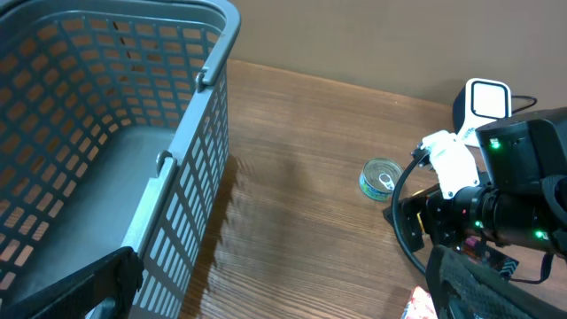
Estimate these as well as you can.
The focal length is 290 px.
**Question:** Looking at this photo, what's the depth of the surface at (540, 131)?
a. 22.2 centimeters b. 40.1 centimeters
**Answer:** a

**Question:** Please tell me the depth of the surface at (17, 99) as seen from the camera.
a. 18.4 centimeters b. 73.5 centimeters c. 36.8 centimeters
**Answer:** c

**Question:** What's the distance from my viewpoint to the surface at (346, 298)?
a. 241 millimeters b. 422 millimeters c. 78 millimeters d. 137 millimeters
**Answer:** b

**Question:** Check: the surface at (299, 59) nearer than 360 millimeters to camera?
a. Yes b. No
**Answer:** b

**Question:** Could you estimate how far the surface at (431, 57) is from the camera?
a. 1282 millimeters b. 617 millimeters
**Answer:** b

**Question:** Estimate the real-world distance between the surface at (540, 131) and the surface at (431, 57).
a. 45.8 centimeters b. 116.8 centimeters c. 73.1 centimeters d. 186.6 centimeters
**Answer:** a

